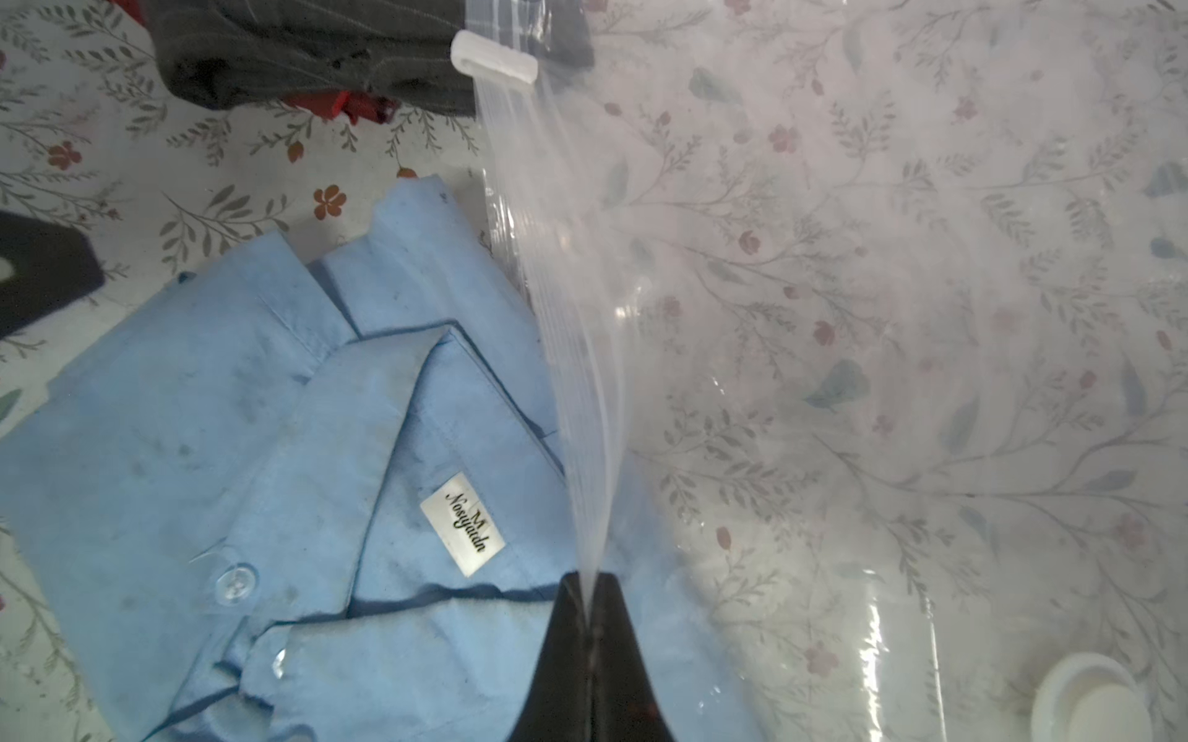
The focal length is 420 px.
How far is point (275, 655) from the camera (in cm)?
14.5
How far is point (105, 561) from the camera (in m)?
0.151
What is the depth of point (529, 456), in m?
0.159
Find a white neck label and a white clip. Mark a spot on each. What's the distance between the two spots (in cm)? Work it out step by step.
White neck label: pixel (460, 519), depth ~ 15.6 cm
White clip: pixel (480, 57), depth ~ 17.3 cm
Gap in the image plane ~ 17.4 cm
Depth gap = 17.3 - 15.6 = 1.7 cm
Straight-line distance = sqrt(gap in the image plane**2 + depth gap**2) = sqrt(17.4**2 + 1.7**2) = 17.5 cm
